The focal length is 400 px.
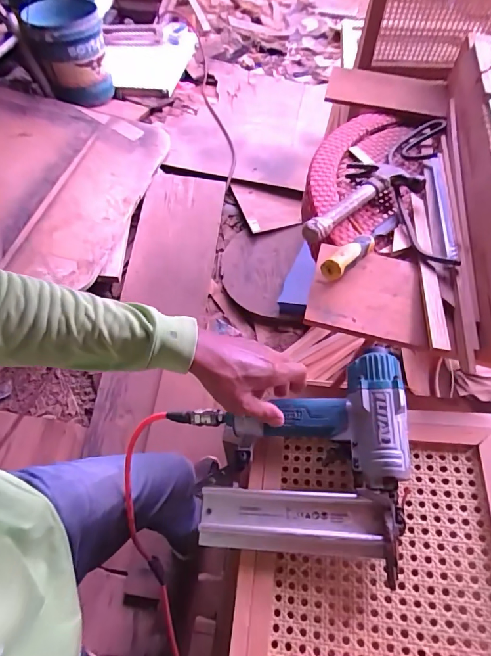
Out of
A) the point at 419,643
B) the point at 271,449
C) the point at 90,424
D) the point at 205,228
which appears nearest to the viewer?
the point at 419,643

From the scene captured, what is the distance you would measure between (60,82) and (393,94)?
1.355 meters

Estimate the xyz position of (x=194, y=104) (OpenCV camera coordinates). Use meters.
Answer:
(-0.233, -1.025, 1.829)

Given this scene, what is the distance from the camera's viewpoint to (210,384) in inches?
16.74

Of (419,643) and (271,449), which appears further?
(271,449)

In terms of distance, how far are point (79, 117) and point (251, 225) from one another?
80.2 cm

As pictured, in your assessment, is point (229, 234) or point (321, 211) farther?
point (229, 234)

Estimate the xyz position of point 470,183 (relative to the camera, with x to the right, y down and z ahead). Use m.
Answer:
(0.334, -0.214, 0.593)

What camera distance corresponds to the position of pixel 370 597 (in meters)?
0.411

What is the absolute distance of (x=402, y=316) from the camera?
541 mm

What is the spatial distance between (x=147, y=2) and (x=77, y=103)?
32.68 inches

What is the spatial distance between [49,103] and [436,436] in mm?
1854

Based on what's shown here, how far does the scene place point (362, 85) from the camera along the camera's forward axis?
878mm

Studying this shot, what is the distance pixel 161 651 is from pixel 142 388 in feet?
2.417

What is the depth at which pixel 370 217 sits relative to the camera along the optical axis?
0.691m

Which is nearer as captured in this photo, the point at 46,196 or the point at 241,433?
the point at 241,433

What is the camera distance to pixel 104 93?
1645 millimetres

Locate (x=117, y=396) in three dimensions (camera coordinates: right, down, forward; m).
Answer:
(-0.434, 0.232, 1.349)

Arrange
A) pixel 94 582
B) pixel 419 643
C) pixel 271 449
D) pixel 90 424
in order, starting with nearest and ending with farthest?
pixel 419 643
pixel 271 449
pixel 94 582
pixel 90 424

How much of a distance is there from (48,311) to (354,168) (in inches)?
23.40

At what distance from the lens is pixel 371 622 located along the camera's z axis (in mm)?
400

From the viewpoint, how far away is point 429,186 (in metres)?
0.673

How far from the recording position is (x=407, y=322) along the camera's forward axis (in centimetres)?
52.9
